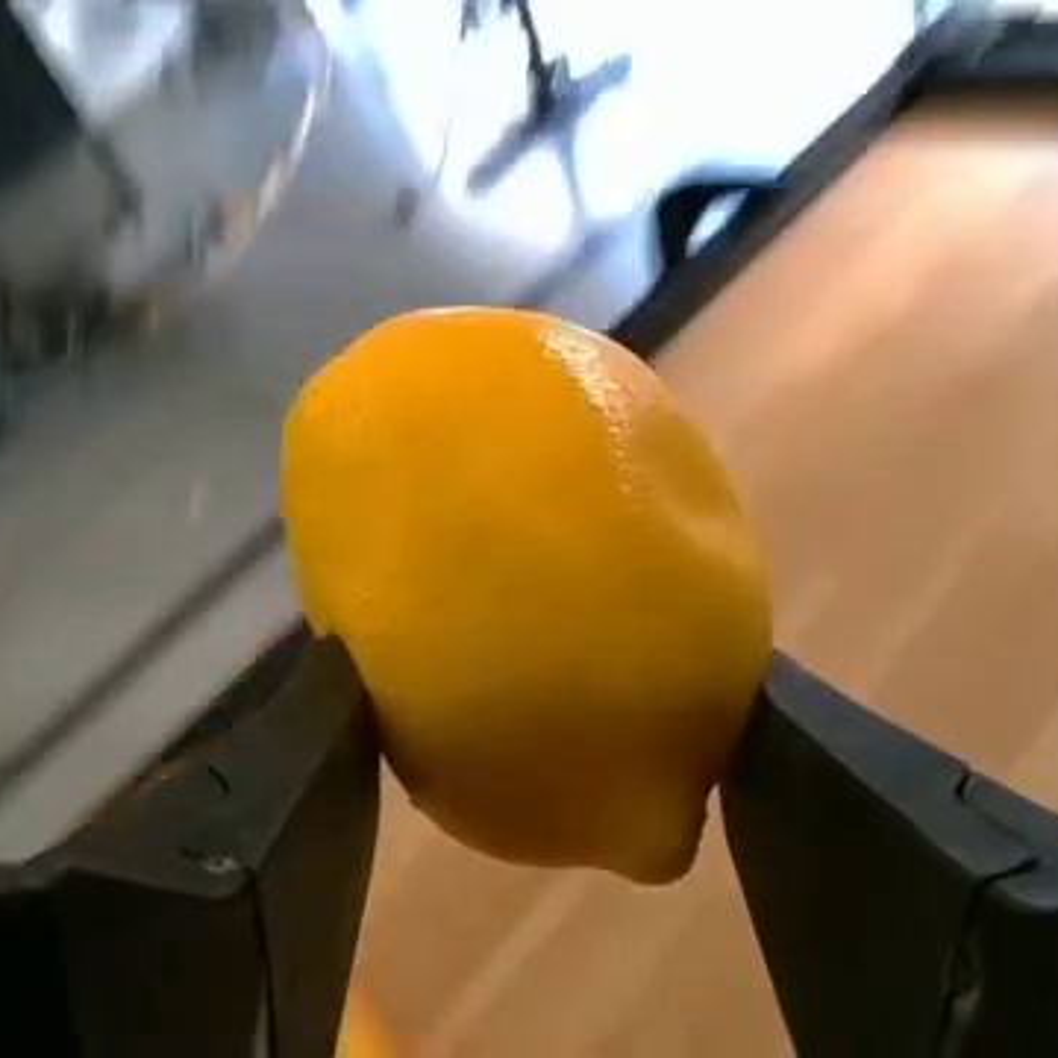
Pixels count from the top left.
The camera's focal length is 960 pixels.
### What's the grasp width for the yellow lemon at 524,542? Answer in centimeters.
around 4.2 cm

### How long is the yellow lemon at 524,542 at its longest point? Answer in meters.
around 0.065 m

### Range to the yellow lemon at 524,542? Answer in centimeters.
around 9.0 cm

